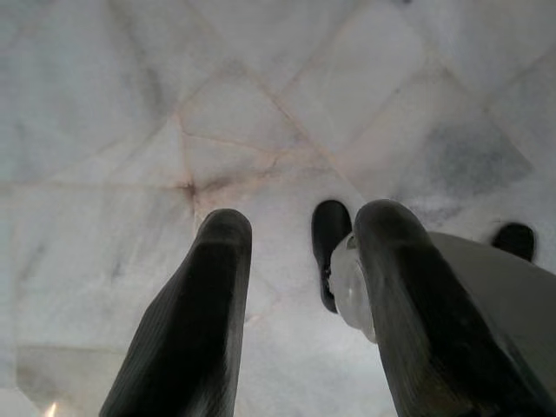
**Question:** What's the distance from my viewpoint to the point at x=479, y=81? Measure in cm.
**Answer:** 60.3

**Question:** What's the distance from my viewpoint to the point at x=102, y=19? Measure in cm.
**Answer:** 64.4

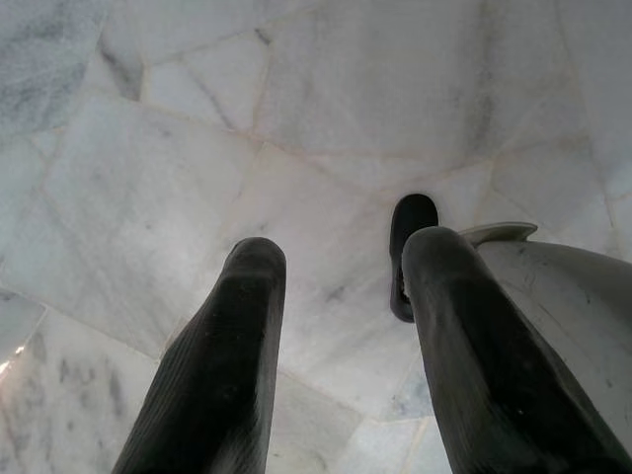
**Question:** What's the distance from my viewpoint to the point at x=68, y=140? Measure in cm.
**Answer:** 67.4

**Question:** What's the distance from my viewpoint to the point at x=88, y=100? Measure in cm.
**Answer:** 66.6

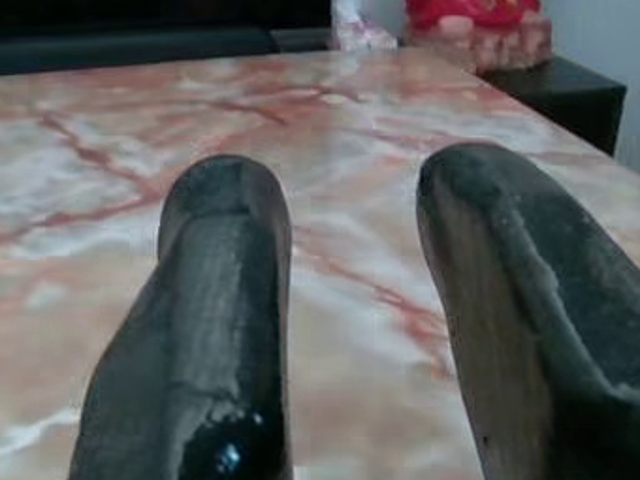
**Question:** What's the distance from my viewpoint to the point at x=430, y=430? Measure in cm.
**Answer:** 27.5

**Question:** What's the distance from my viewpoint to the point at x=31, y=424? Measure in cm.
**Answer:** 27.5

